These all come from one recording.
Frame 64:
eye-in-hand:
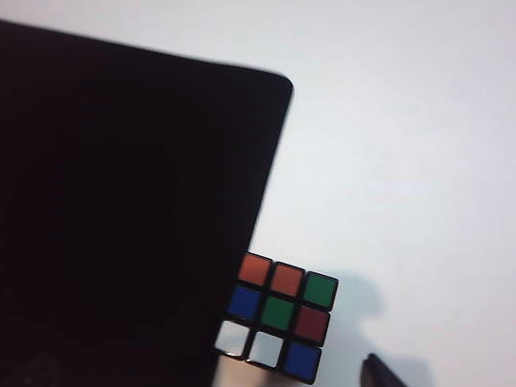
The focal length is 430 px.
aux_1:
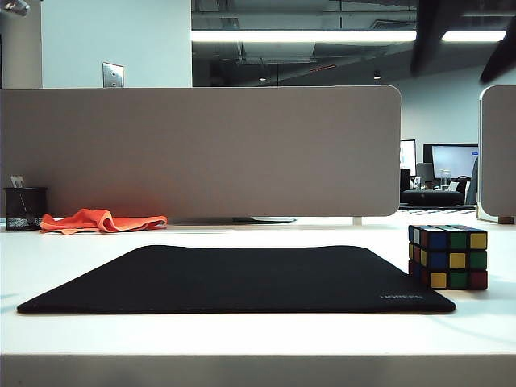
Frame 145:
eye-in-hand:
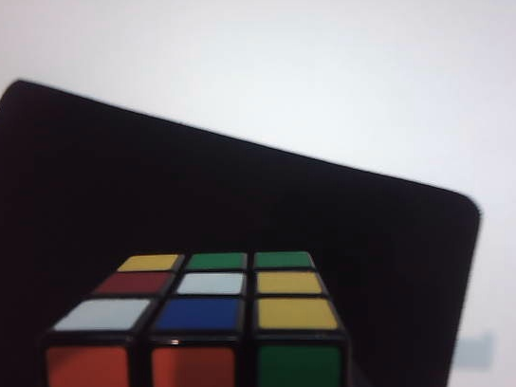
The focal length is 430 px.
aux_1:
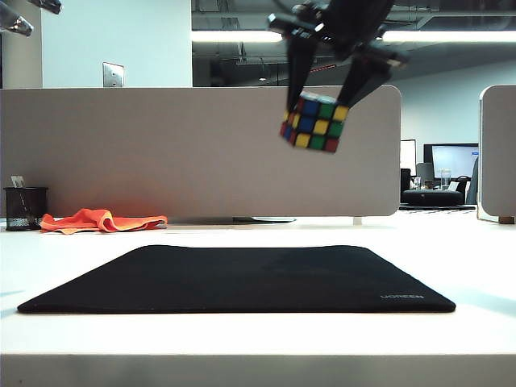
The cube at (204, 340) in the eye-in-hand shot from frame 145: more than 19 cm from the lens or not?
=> no
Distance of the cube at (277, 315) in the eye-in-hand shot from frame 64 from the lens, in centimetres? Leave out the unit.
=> 23.5
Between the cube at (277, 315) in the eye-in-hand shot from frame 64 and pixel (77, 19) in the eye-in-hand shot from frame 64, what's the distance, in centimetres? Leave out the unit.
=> 32.6
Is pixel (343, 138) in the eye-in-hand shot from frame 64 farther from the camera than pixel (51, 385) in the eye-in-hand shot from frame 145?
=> yes
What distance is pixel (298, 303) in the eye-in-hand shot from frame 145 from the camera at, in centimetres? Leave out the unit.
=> 9.5
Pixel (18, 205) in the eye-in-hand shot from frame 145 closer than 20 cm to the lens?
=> no
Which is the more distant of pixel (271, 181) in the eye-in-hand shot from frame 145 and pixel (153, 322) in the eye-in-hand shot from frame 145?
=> pixel (271, 181) in the eye-in-hand shot from frame 145
